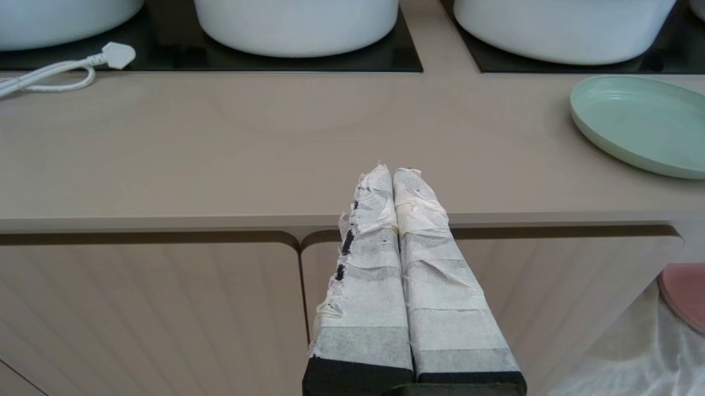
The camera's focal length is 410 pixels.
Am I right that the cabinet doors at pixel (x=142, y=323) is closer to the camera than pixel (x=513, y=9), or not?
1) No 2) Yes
2
